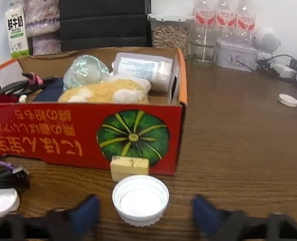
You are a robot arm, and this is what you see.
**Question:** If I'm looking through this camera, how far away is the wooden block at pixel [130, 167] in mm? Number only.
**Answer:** 173

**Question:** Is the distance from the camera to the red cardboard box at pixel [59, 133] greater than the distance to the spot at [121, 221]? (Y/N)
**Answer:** Y

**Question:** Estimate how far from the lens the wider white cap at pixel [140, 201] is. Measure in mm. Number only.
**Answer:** 146

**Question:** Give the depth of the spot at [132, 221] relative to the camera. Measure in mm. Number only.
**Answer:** 142

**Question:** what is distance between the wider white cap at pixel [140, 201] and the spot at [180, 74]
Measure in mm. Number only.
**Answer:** 135

